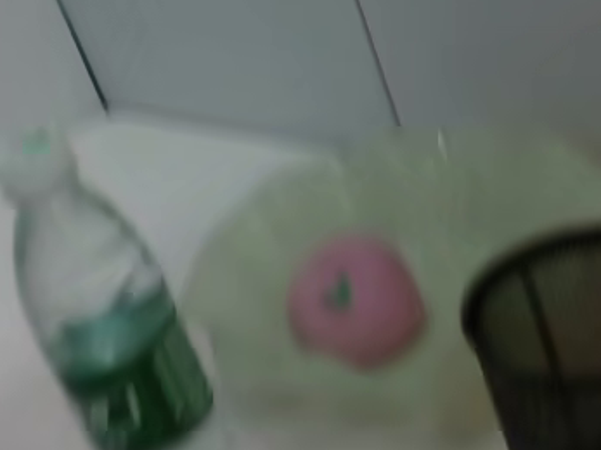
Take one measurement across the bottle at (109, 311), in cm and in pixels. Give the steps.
True span ≈ 5.7 cm
Opposite edges: (42, 345), (166, 283)
Span in the image = sqrt((166 - 42)^2 + (345 - 283)^2) = 139 px
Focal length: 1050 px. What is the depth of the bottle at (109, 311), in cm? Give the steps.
Distance from the camera = focal length * true span / span in the image = 1050 * 5.7 / 139 = 43.1 cm
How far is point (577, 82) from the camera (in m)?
0.56
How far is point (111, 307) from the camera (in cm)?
43.4
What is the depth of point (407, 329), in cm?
50.3
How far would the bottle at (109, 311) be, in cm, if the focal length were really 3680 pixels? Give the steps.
Distance from the camera = focal length * true span / span in the image = 3680 * 5.7 / 139 = 150.9 cm
